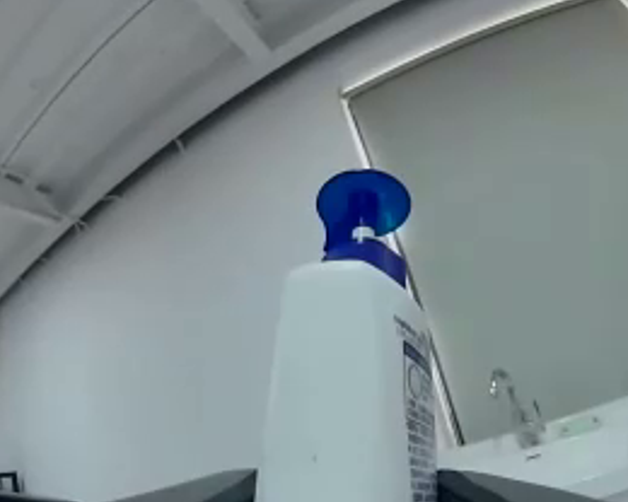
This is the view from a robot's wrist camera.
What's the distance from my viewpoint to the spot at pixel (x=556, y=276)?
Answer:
116.0 centimetres, roughly.
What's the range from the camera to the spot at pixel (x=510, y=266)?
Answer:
Estimated at 125.4 centimetres.
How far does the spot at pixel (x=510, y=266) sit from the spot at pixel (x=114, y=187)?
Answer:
Roughly 240.4 centimetres in a straight line.
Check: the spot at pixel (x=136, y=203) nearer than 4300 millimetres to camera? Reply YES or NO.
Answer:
YES.
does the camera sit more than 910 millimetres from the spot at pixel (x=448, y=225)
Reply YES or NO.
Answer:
YES.
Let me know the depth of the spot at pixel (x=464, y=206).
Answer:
The camera is 140.2 centimetres from the spot at pixel (x=464, y=206).
